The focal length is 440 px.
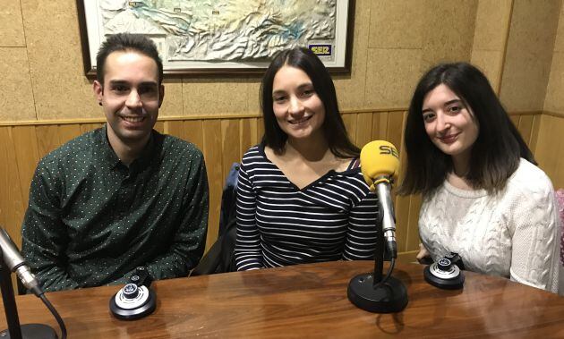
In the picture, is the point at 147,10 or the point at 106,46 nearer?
the point at 106,46

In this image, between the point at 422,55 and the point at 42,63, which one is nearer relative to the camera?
the point at 42,63

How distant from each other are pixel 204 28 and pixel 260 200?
1207 millimetres

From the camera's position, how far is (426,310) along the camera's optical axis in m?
1.12

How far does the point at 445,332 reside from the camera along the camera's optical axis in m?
1.04

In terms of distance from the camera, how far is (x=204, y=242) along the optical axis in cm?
178

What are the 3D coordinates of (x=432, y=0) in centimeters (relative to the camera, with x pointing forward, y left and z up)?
(275, -95, 107)

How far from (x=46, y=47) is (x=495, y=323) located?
7.76 ft

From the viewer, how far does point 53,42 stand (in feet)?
7.50

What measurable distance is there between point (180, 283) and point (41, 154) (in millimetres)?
1614

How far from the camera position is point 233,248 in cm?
184

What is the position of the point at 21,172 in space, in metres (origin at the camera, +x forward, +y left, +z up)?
(2.42, 1.44, -0.01)

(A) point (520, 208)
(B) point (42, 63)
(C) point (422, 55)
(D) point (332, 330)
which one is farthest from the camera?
(C) point (422, 55)

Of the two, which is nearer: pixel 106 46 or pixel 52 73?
pixel 106 46

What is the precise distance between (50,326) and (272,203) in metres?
0.88

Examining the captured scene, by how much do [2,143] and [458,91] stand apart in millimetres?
2279

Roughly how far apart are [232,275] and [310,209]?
1.57 feet

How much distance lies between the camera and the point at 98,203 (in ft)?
5.24

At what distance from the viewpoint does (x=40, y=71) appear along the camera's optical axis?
7.59 feet

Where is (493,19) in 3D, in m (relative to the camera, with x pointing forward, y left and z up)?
(2.73, -1.33, 0.94)

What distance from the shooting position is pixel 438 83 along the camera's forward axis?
5.06ft

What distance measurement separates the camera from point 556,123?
282 centimetres

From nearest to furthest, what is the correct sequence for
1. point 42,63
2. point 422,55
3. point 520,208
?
point 520,208 → point 42,63 → point 422,55
